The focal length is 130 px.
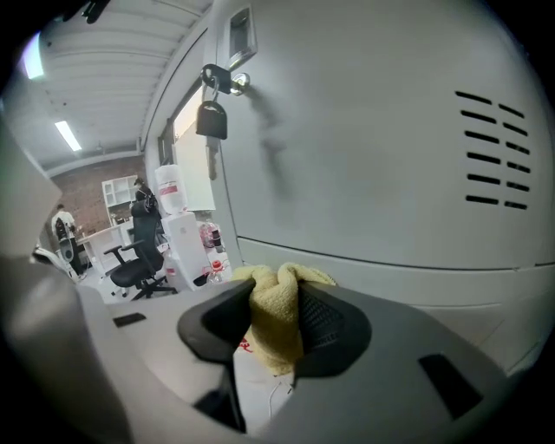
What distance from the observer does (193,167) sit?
1654mm

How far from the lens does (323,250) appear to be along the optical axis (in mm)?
88

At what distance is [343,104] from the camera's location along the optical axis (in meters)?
0.055

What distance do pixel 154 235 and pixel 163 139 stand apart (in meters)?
2.578

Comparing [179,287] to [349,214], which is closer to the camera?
[349,214]

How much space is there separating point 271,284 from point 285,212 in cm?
5.3

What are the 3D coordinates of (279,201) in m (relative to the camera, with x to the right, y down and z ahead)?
(0.003, -0.011, 0.097)

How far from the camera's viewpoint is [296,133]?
0.247 feet

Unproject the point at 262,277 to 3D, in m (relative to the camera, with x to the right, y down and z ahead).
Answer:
(-0.011, 0.047, 0.097)

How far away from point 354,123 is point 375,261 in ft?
0.272

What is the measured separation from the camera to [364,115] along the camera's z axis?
0.169 ft

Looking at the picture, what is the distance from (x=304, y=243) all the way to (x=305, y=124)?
81 mm

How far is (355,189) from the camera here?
0.066 m

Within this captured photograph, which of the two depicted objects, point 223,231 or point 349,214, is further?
point 223,231

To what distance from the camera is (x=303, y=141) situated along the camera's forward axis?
0.074 meters

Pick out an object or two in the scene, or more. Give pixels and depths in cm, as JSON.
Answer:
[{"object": "cloth", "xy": [276, 298], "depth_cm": 7.5}, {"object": "key", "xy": [212, 117], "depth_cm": 6.8}, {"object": "door", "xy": [365, 146], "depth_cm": 5.7}]

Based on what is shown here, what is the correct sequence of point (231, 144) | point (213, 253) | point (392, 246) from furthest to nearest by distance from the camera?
point (213, 253) > point (231, 144) > point (392, 246)

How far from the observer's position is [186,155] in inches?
67.29
